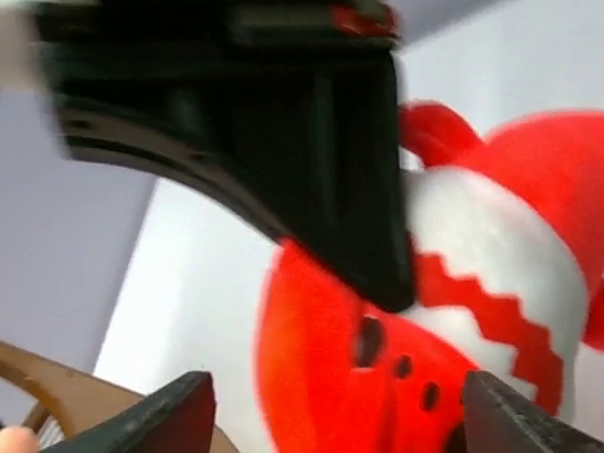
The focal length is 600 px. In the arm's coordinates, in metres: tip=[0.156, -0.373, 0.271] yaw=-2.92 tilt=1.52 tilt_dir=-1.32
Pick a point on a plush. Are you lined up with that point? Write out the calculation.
Plush: at (525, 211)
Going straight down, the gripper lands at: (420, 433)
Gap right in the image ≈ 0.044 m
Gap up in the image ≈ 0.068 m
Image right, in the arm's axes = (cos(yaw), sin(yaw)) = (cos(-2.92), sin(-2.92)) = (-0.976, -0.220)
Image up, in the arm's axes = (-sin(yaw), cos(yaw)) = (0.220, -0.976)
Move = gap right × image right + gap up × image up = 0.044 × (-0.976, -0.220) + 0.068 × (0.220, -0.976) = (-0.028, -0.076) m
New position = tip + move = (0.156, -0.373) + (-0.028, -0.076) = (0.128, -0.449) m
Length of the move = √((-0.028)² + (-0.076)²) = 0.081 m
Lined up (within 0.02 m)? 0.081 ≥ 0.02, so no
